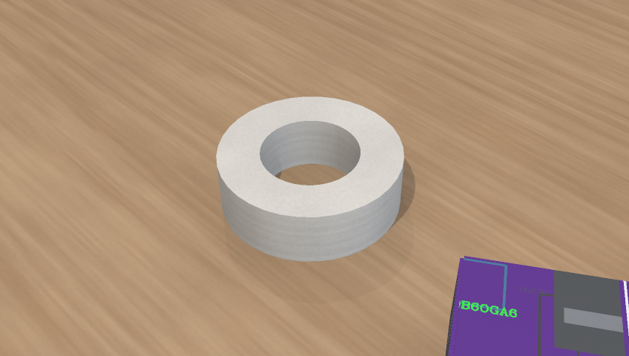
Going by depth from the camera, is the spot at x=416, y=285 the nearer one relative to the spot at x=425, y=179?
yes
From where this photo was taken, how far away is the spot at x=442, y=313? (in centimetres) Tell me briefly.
21.6 centimetres or so.
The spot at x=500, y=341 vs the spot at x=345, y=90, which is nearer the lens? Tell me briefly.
That's the spot at x=500, y=341.
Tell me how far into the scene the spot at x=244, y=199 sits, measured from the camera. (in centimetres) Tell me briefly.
The depth is 22.4 centimetres.
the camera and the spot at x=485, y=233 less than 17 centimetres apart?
no
